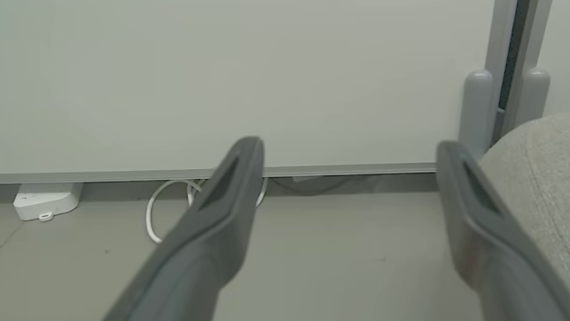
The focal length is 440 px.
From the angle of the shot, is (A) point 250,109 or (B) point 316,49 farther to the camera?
(A) point 250,109

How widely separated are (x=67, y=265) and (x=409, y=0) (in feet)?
2.095

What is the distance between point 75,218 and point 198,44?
0.405m

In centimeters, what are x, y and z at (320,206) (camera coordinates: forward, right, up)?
(76.4, 6.1, -7.8)

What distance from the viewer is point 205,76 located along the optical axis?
0.643 meters

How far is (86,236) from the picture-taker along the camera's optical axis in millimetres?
777

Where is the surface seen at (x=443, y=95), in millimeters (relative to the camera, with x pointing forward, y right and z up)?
(617, 232, 95)

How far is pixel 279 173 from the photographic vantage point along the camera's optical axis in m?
0.743

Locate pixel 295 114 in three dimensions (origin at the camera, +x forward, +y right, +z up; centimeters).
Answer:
(66.5, 1.6, 7.0)

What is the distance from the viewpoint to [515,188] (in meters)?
0.281

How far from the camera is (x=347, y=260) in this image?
0.666 meters

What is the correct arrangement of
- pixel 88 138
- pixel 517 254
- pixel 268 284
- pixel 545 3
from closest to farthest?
pixel 517 254 → pixel 545 3 → pixel 268 284 → pixel 88 138

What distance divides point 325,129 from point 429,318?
0.305m

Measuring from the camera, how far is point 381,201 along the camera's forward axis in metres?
0.751

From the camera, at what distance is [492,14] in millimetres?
534

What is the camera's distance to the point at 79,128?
72.3 cm

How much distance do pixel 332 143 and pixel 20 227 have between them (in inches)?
21.60

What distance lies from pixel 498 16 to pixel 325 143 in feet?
1.030

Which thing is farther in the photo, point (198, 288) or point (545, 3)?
point (545, 3)

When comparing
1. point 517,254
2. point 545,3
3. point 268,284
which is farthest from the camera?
point 268,284

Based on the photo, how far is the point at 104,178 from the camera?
0.784 metres

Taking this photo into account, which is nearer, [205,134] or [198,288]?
[198,288]

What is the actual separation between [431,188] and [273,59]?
362 millimetres
